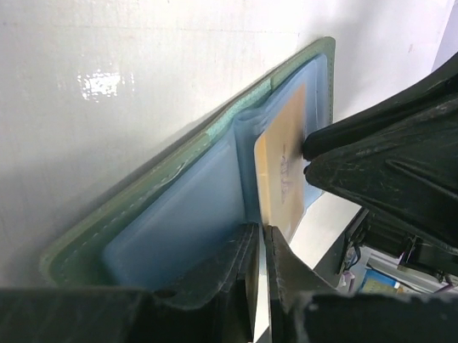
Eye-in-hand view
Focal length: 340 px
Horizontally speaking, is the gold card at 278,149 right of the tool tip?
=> yep
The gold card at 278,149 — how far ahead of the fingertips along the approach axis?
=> approximately 24 mm
